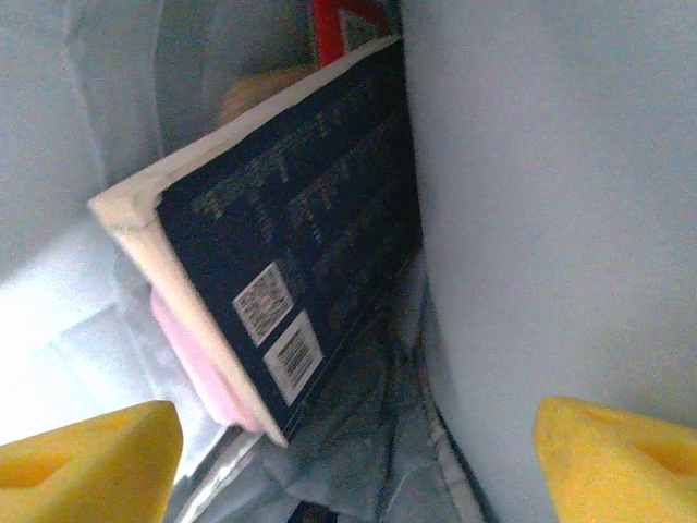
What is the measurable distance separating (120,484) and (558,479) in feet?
0.27

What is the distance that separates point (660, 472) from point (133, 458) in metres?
0.09

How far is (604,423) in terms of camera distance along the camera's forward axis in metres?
0.08

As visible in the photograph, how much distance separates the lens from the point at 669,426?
0.07 metres

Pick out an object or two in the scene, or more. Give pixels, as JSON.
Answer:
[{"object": "navy book", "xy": [294, 240]}]

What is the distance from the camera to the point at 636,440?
0.07 m

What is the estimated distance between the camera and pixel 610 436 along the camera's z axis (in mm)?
70

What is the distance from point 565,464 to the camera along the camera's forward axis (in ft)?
0.27

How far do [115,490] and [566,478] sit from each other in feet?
0.27

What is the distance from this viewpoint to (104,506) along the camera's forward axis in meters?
0.07

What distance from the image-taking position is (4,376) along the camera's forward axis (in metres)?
0.14

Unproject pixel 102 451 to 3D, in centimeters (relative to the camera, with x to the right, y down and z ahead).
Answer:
(-4.0, 3.1, 6.9)

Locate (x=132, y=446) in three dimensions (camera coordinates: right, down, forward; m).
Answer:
(-0.039, 0.033, 0.076)

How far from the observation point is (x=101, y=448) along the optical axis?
70 mm

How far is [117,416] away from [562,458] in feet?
0.29
